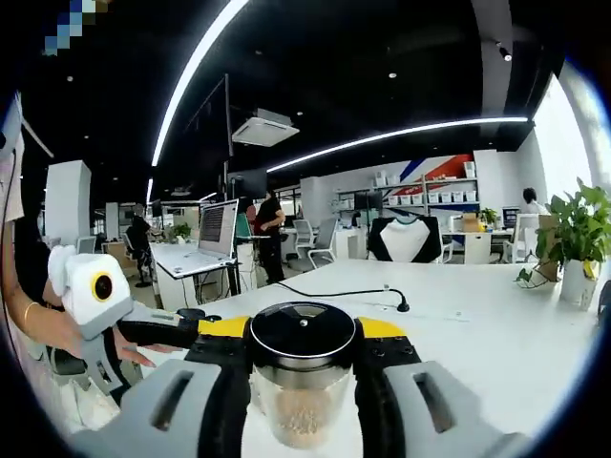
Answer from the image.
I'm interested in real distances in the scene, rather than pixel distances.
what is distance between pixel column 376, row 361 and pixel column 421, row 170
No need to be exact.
About 5.56 m
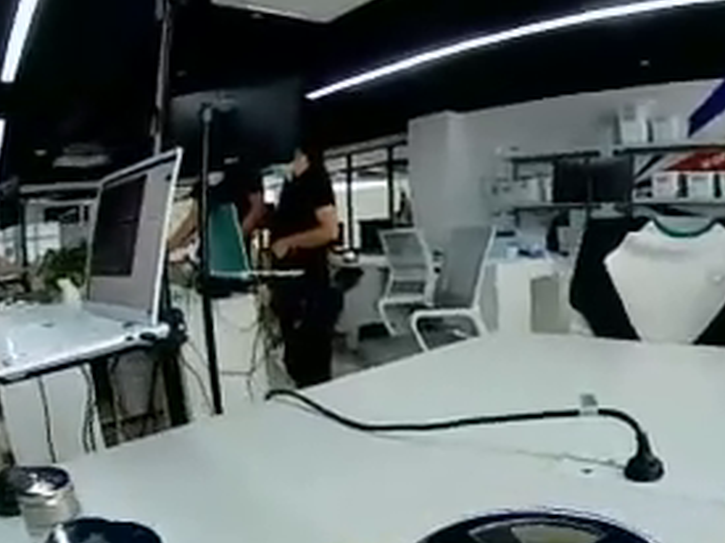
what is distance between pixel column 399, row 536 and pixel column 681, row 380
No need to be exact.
About 0.52 m
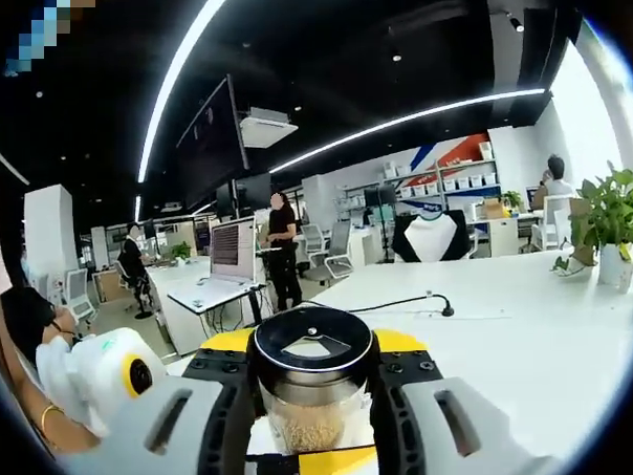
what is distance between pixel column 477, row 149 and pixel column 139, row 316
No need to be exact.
About 7.33 m
